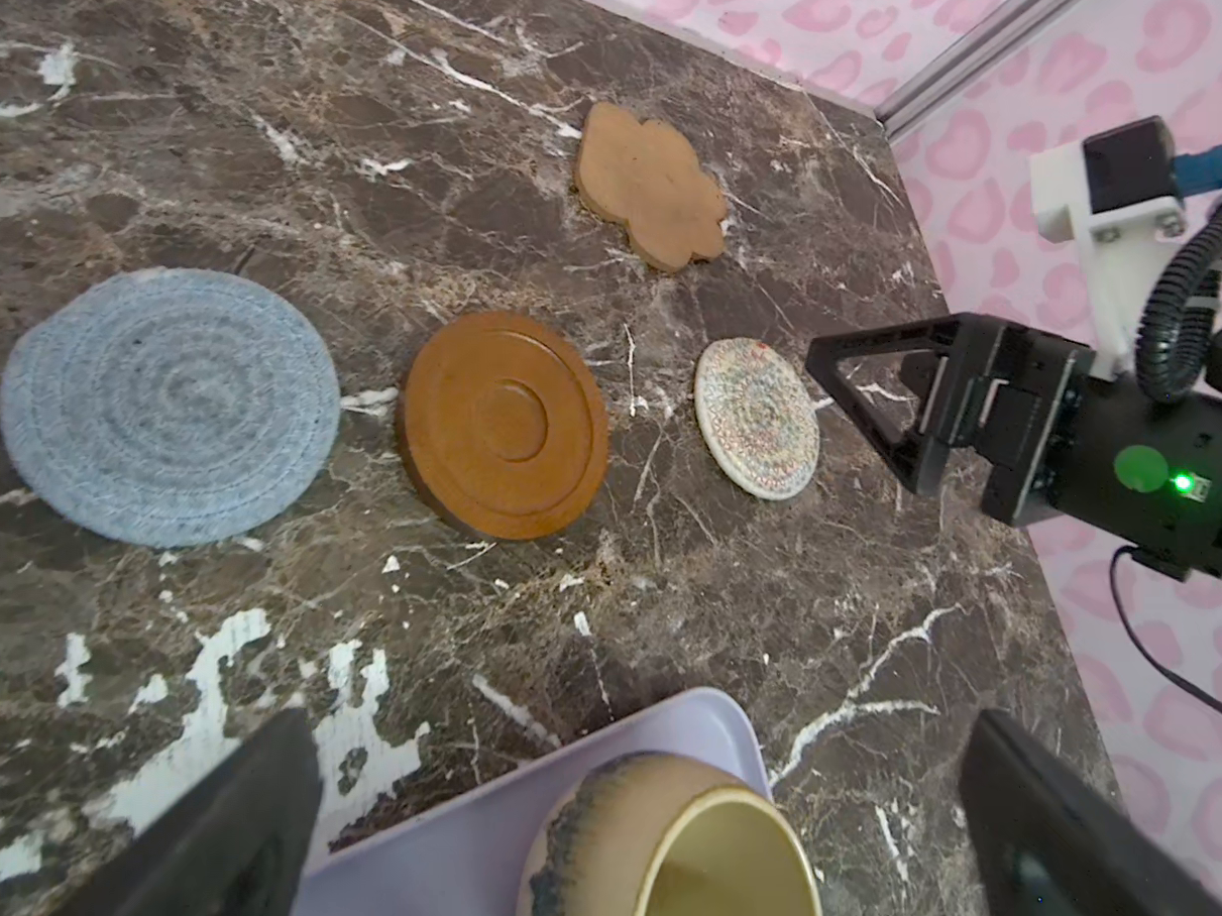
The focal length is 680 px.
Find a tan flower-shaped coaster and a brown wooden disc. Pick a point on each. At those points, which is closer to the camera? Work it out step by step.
Tan flower-shaped coaster: at (649, 188), depth ≈ 46.3 cm
Brown wooden disc: at (501, 410), depth ≈ 33.6 cm
Compare the depths: 33.6 < 46.3
Answer: brown wooden disc
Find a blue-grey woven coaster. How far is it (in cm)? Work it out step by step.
Pixel: (171, 402)
Edges: (169, 269), (169, 547)
Size in pixels = 547 − 269 = 278 px
Real size ≈ 10.3 cm
Depth = focal length × real size / size in pixels = 680 × 10.3 / 278 = 25.2 cm
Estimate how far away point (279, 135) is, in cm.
32.8
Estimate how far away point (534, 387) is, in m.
0.350
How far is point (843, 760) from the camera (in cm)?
39.1
